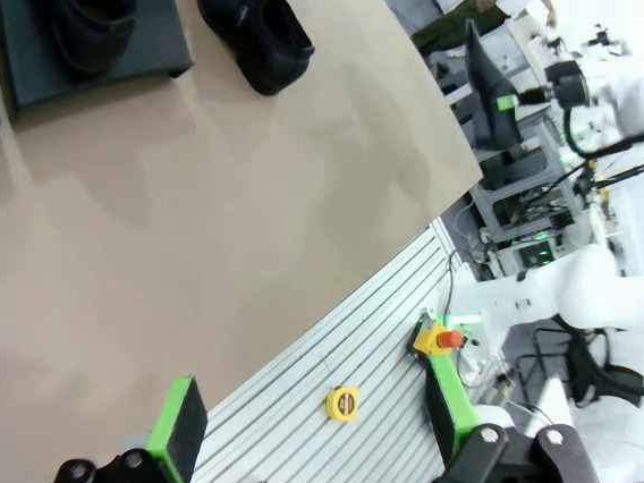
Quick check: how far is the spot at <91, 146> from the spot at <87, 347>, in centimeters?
~21.9cm.

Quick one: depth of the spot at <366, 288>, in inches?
~31.7in.

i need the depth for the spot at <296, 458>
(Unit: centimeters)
~61.1cm.

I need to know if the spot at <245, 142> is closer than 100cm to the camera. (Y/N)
Y.

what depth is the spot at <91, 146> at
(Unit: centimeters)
~40.2cm.

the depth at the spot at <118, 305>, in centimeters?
~38.3cm.

